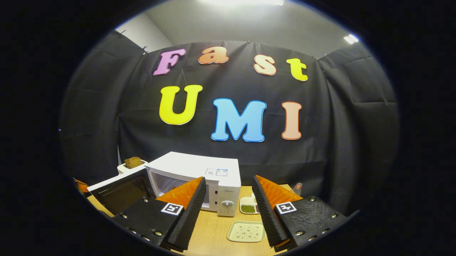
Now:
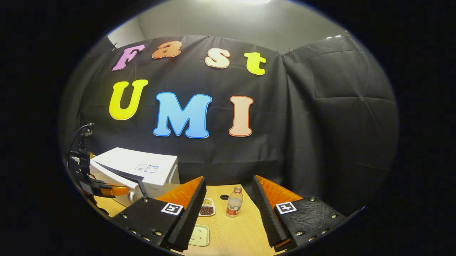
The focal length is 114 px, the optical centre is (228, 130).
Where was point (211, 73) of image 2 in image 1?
[262, 80]
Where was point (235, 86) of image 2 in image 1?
[284, 92]
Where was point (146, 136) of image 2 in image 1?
[203, 140]
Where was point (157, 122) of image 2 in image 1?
[215, 127]
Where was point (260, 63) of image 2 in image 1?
[302, 69]
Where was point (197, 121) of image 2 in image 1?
[254, 125]
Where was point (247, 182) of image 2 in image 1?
[293, 183]
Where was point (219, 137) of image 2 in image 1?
[273, 140]
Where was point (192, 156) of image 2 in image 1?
[248, 159]
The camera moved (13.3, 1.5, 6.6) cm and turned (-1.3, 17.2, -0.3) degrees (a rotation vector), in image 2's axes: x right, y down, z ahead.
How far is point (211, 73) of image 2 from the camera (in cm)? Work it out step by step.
Match in image 1: (262, 80)
Lens distortion: too large to triangulate
Depth ≈ 63.4 cm
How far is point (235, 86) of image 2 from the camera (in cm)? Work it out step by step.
Match in image 1: (284, 92)
Lens distortion: too large to triangulate
Depth ≈ 68.8 cm
